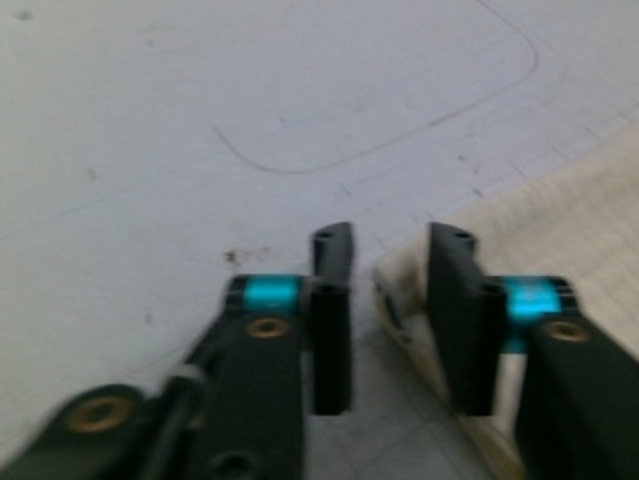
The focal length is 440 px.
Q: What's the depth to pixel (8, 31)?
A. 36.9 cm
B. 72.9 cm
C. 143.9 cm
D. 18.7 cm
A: D.
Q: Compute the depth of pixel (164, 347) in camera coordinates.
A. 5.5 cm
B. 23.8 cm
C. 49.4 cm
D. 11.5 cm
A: D.
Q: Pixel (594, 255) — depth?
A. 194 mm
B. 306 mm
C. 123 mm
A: C.
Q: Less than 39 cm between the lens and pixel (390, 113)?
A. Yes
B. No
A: A.
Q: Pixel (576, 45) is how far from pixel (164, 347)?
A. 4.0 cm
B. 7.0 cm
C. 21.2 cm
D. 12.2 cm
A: C.
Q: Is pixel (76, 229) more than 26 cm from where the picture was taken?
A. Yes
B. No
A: B.
